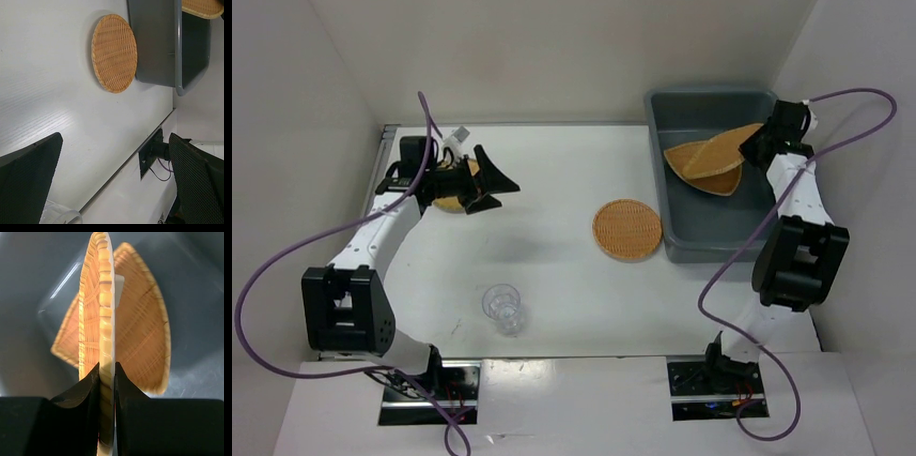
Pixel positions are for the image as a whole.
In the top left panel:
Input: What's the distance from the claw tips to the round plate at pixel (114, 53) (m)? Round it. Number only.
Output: 0.34
